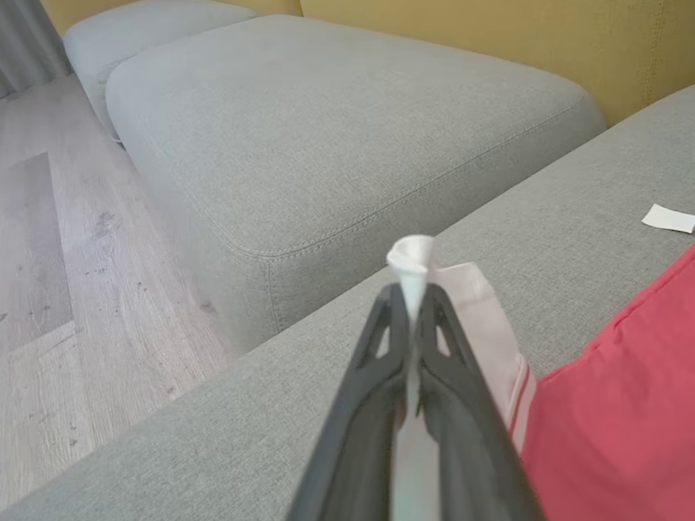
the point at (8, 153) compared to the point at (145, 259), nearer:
the point at (145, 259)
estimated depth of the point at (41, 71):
289 cm
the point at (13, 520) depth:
27 cm
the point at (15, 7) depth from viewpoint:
270 cm
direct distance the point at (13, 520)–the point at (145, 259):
93 cm
